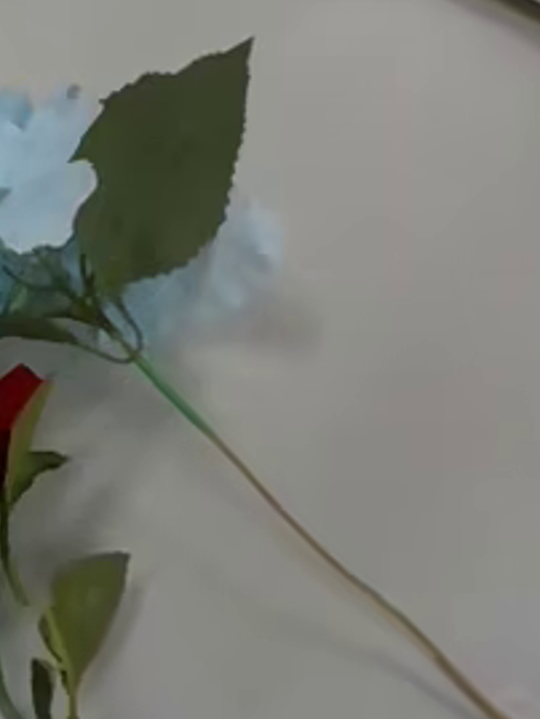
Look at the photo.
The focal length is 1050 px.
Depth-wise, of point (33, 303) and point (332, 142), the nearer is point (33, 303).
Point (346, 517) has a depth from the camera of 17 inches.
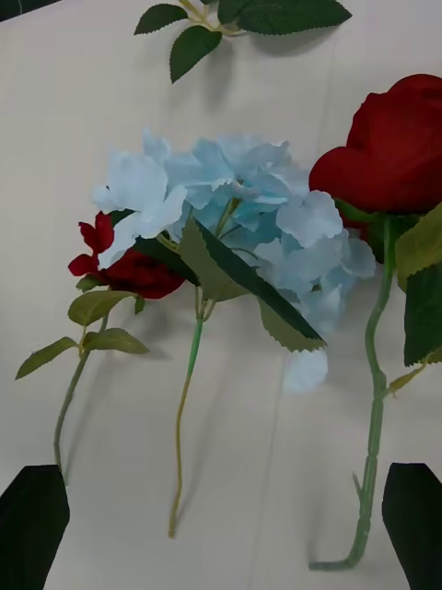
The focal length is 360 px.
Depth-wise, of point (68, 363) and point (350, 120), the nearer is point (350, 120).
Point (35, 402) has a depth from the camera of 15 inches.
